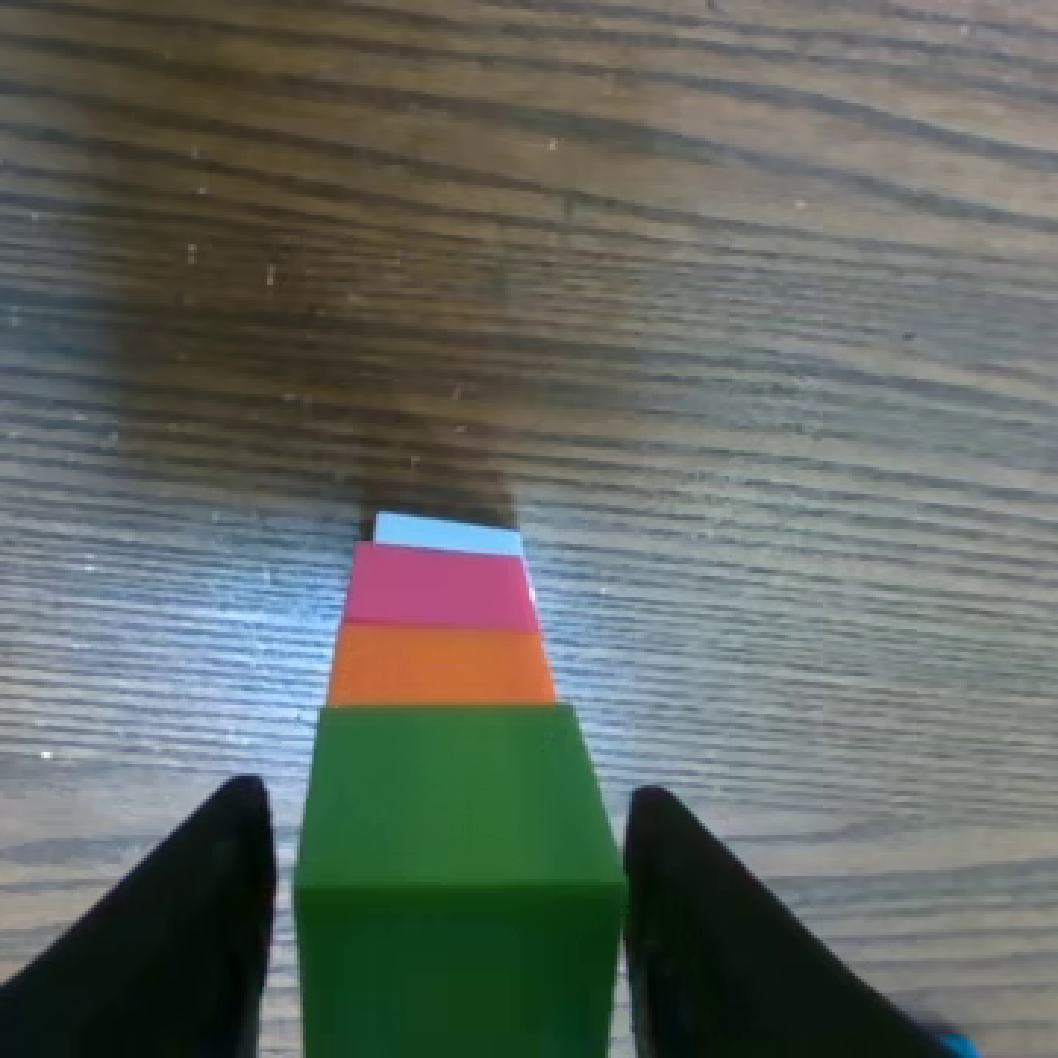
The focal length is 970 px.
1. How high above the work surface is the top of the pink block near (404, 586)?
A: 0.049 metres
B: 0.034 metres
A: 0.049 metres
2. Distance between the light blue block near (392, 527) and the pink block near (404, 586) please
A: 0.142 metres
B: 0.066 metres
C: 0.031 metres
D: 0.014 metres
C: 0.031 metres
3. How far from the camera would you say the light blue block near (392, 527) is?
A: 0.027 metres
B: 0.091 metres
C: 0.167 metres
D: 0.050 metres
C: 0.167 metres
